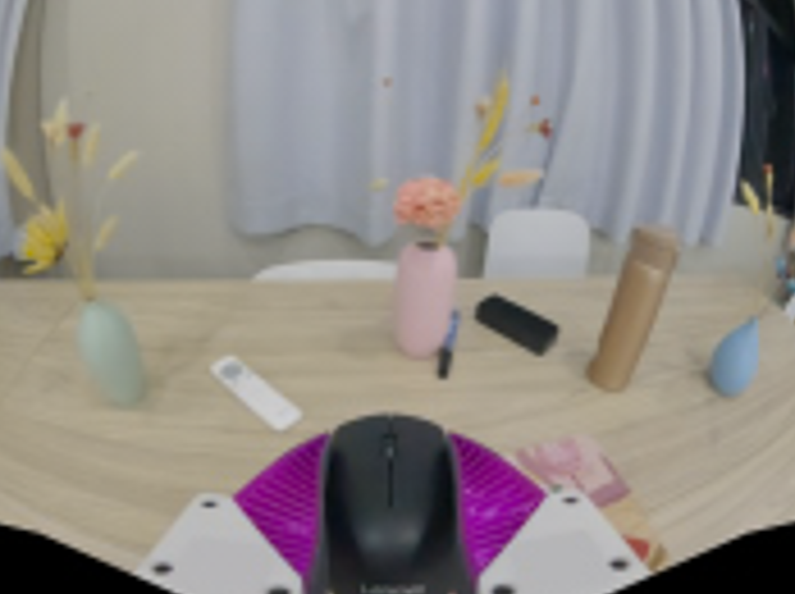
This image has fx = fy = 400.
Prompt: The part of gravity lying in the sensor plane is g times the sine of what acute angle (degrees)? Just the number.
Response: 59

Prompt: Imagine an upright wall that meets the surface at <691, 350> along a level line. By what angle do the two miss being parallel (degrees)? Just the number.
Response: 90

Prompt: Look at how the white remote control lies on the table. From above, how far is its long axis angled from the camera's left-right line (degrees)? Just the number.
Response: 39

